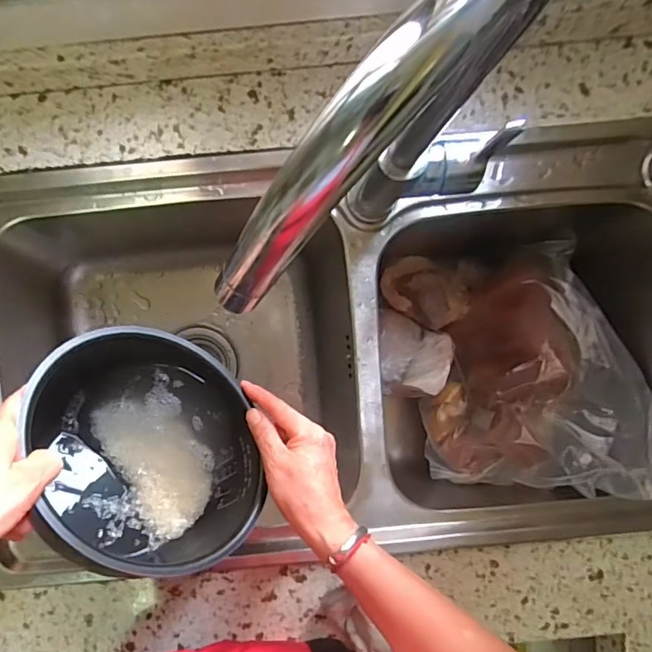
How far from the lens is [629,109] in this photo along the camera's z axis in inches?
22.39

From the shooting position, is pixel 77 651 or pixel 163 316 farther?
pixel 163 316

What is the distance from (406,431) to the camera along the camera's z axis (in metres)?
0.732

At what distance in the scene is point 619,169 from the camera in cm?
57.4

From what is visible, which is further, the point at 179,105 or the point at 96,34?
the point at 179,105

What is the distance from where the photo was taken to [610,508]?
0.548m

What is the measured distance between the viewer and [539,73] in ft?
1.825

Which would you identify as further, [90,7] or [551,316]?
[551,316]

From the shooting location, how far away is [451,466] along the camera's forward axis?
2.024ft

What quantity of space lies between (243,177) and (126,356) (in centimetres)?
20.4

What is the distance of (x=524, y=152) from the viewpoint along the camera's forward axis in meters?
0.551

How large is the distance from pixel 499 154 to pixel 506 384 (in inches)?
9.48

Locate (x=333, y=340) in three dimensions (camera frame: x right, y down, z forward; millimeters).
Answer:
(5, 24, 682)

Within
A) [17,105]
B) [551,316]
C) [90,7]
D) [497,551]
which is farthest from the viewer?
[551,316]

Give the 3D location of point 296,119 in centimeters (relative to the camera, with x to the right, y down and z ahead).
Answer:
(-3.3, -18.9, 51.6)

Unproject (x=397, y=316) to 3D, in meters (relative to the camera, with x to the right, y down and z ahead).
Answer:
(0.087, -0.006, 0.694)

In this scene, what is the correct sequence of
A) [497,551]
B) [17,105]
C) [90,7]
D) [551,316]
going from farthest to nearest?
[551,316], [497,551], [17,105], [90,7]

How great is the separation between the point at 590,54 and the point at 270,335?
1.424 feet

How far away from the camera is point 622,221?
63.6 centimetres

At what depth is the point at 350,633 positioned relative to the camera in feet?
1.566

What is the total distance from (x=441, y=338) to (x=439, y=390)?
0.220ft

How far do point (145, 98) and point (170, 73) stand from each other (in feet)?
0.111
